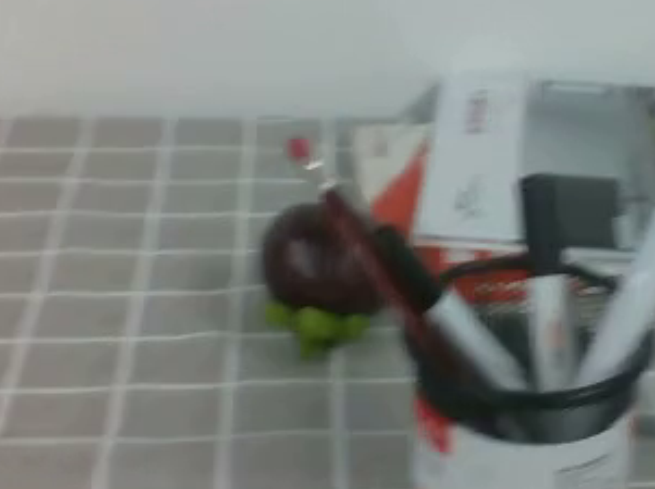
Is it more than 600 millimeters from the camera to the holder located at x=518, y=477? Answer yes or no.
no
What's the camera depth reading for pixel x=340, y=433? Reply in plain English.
From the viewpoint of this photo, pixel x=340, y=433 is 570 millimeters away.
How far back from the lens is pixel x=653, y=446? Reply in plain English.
Measured from the camera, pixel x=653, y=446 is 550 millimeters away.
